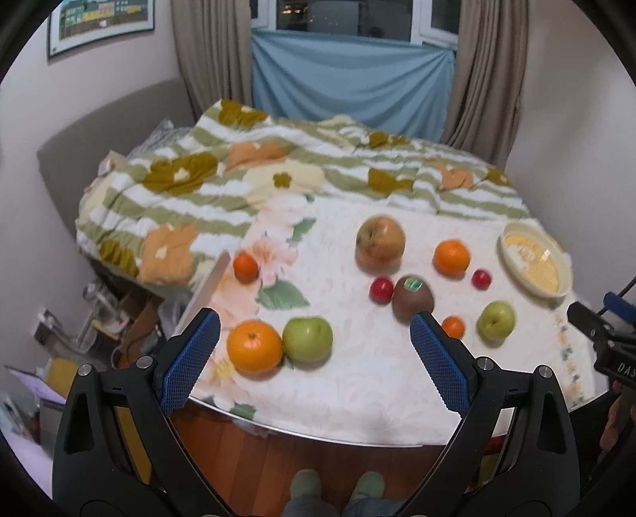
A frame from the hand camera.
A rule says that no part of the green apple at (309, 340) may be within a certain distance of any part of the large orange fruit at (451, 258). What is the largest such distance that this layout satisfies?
roughly 20 cm
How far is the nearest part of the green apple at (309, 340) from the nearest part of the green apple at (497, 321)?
roughly 20 cm
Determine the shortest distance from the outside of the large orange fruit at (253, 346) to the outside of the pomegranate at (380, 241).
roughly 15 cm
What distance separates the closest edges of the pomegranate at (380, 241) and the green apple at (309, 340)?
roughly 12 cm
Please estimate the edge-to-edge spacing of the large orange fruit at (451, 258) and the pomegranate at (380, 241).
roughly 6 cm
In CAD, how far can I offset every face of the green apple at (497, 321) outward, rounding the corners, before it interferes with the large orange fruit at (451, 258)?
roughly 7 cm
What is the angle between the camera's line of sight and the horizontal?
roughly 48 deg
